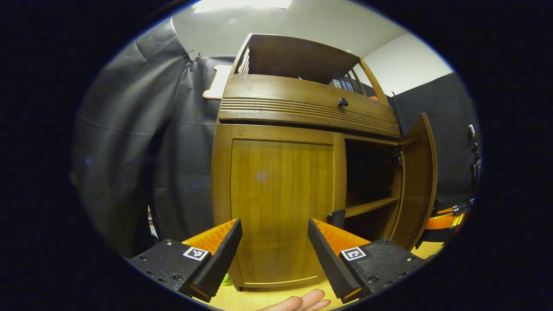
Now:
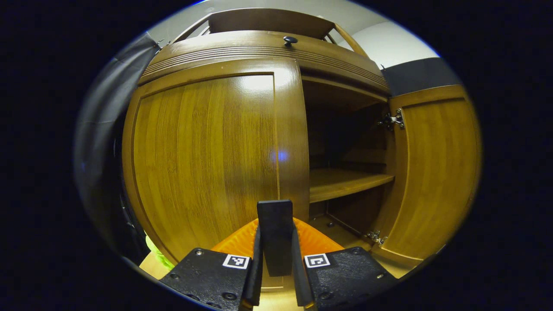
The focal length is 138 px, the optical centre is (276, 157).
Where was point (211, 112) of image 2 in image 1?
[305, 161]
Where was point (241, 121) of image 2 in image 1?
[320, 168]
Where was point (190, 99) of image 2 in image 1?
[291, 152]
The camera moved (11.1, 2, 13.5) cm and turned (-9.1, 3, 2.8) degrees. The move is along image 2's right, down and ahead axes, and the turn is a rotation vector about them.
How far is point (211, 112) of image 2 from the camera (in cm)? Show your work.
Match in image 1: (305, 161)
Lens distortion: too large to triangulate
Depth by eye ≈ 12.9 cm
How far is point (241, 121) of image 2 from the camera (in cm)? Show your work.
Match in image 1: (320, 168)
Lens distortion: too large to triangulate
Depth by eye ≈ 13.6 cm
